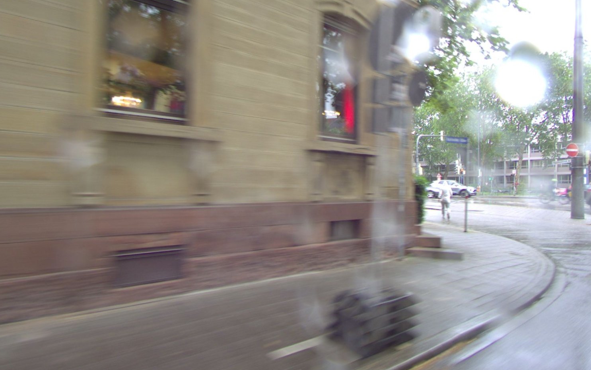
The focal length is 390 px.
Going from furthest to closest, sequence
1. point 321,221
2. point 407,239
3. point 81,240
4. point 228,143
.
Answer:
point 407,239, point 321,221, point 228,143, point 81,240

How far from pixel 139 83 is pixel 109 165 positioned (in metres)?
1.07

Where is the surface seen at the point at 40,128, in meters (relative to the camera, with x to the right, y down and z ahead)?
(-2.40, -0.51, 3.74)

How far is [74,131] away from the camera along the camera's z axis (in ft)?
12.8

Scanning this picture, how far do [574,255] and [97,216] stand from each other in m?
9.31

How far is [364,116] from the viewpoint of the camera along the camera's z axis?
262 inches

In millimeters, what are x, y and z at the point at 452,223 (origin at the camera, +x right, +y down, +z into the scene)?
(6614, 1541, 16592)

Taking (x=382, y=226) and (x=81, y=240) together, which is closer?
(x=81, y=240)

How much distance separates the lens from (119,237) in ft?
13.6

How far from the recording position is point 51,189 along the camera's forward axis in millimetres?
3795

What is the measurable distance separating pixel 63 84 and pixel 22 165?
8733mm

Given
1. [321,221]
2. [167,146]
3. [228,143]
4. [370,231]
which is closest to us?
[167,146]

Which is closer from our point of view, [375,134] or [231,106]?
[231,106]

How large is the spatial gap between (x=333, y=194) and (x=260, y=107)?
1.78 metres

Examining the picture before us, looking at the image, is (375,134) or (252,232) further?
(375,134)

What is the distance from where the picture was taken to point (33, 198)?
146 inches

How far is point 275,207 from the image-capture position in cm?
536

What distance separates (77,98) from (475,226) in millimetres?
16142

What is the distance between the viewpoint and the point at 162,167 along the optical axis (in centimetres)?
449

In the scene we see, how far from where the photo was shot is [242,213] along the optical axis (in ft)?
16.5

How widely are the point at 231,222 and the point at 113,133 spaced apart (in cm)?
168

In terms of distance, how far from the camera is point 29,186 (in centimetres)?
369

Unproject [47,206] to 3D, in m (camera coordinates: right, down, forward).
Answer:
(-2.35, 0.19, 3.78)
